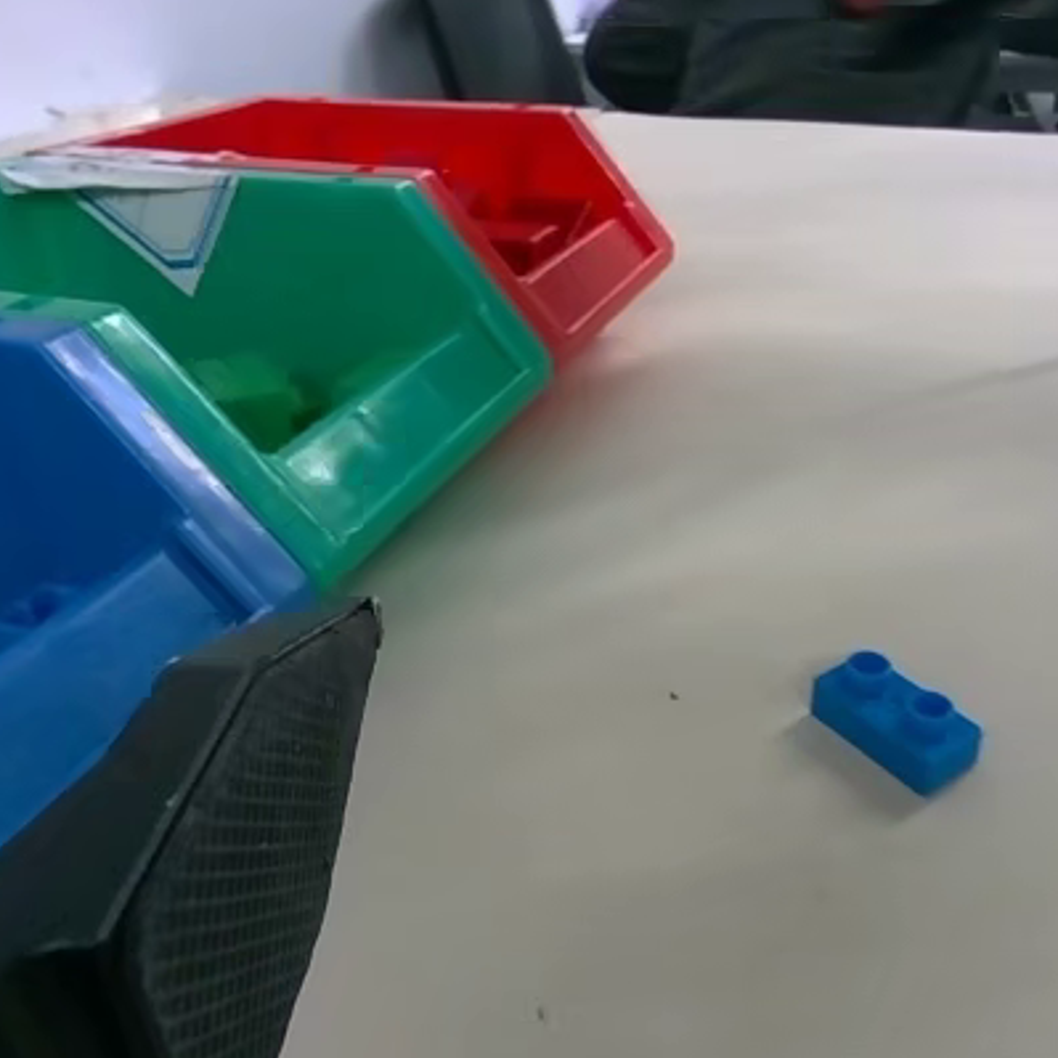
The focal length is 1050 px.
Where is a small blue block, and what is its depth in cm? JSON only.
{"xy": [905, 727], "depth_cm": 19.1}
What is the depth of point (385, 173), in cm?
27.3
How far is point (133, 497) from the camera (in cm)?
17.8
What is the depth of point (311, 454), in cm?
21.3
